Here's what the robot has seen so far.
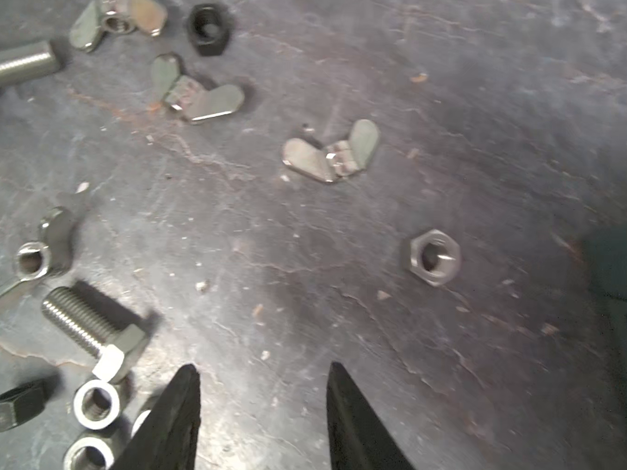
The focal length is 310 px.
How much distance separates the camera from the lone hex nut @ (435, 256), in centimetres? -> Maybe 16.8 cm.
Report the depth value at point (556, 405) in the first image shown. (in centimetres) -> 19.0 cm from the camera.
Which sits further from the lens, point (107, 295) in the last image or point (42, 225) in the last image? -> point (107, 295) in the last image
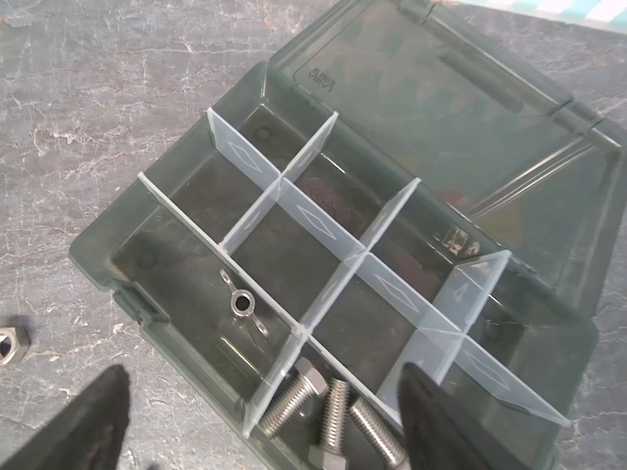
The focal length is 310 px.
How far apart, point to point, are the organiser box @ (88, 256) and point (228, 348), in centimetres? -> ~11.6 cm
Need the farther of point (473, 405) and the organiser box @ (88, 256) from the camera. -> That's point (473, 405).
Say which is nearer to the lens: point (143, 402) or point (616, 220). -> Should be point (143, 402).
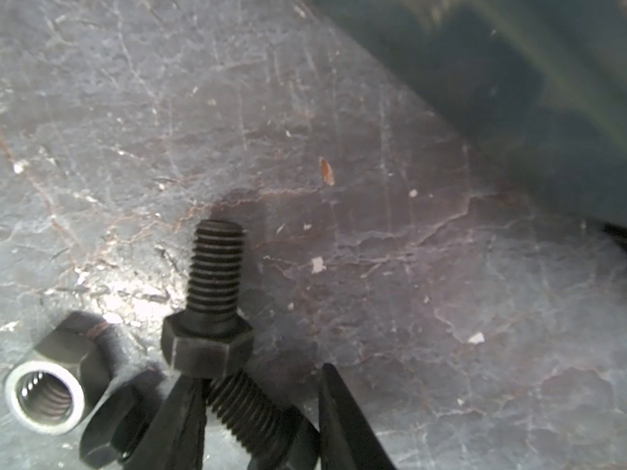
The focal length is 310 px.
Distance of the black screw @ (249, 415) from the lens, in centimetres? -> It's 8.5 cm away.
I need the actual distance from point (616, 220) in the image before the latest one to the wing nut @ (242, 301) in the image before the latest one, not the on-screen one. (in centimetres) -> Approximately 31.1 cm.
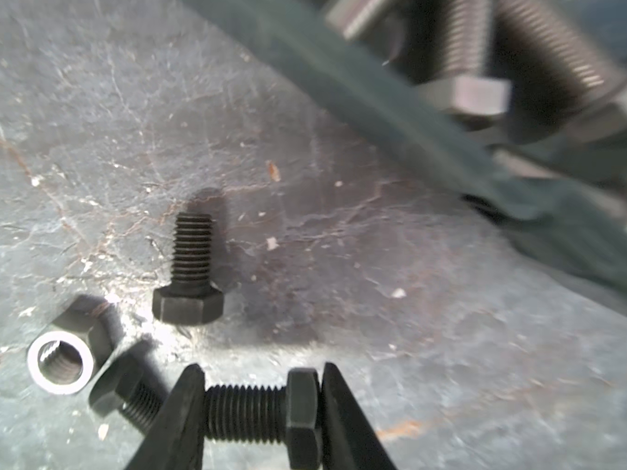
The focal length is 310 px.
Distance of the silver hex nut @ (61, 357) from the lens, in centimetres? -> I'd say 10.2 cm.
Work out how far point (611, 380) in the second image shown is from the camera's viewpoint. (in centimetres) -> Maybe 29.3 cm.
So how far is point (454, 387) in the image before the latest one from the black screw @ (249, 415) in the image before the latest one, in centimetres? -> I get 6.5 cm.
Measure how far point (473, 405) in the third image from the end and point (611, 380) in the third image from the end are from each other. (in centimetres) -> The distance is about 11.7 cm.
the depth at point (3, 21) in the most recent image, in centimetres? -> Point (3, 21) in the most recent image sits about 8.3 cm away.
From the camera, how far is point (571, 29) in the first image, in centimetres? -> The depth is 19.3 cm.
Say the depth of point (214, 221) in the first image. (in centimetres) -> Its depth is about 15.8 cm.
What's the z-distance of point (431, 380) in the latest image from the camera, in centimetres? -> Close to 14.1 cm.
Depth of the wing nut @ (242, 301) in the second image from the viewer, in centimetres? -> Depth: 22.9 cm.
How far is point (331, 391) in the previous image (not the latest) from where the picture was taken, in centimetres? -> Looks like 8.6 cm.
